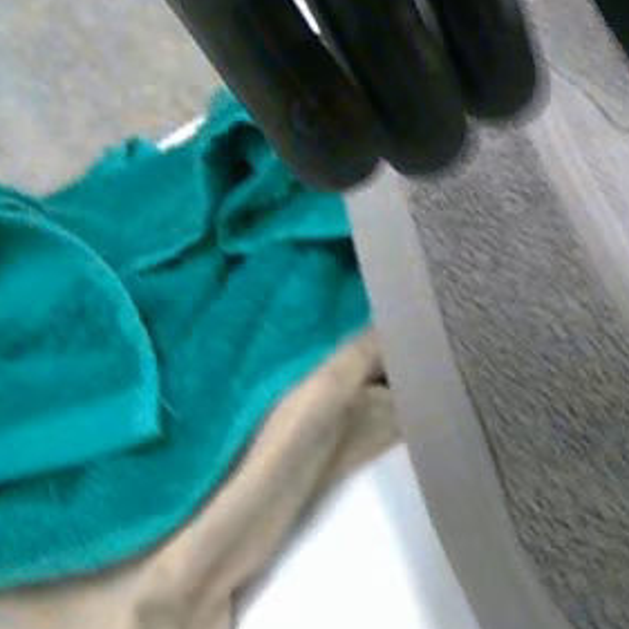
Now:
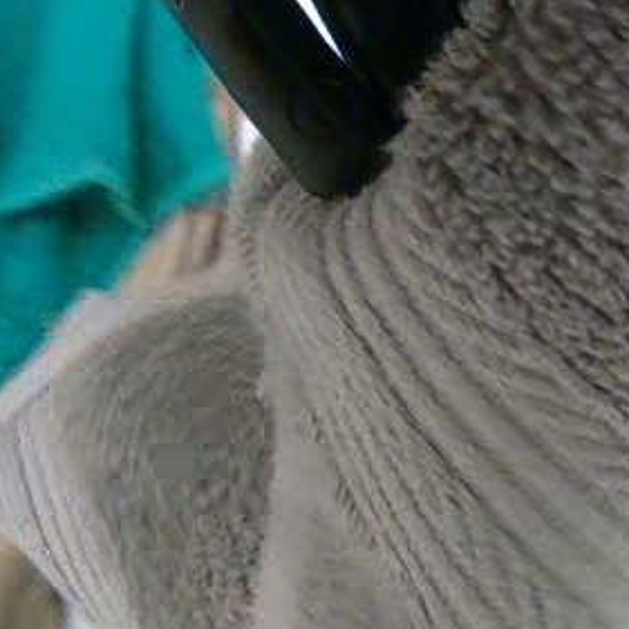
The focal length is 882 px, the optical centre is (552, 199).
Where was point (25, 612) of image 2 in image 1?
[205, 608]
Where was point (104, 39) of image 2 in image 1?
hidden
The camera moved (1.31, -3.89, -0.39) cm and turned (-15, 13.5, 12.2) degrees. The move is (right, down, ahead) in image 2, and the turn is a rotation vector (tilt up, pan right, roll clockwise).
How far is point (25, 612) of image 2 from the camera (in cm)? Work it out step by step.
In image 1: (205, 608)
Lens distortion: too large to triangulate
Estimated depth ≈ 23.0 cm
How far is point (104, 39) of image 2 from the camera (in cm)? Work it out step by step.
In image 1: hidden, so can't triangulate
Estimated depth ≈ 28.6 cm
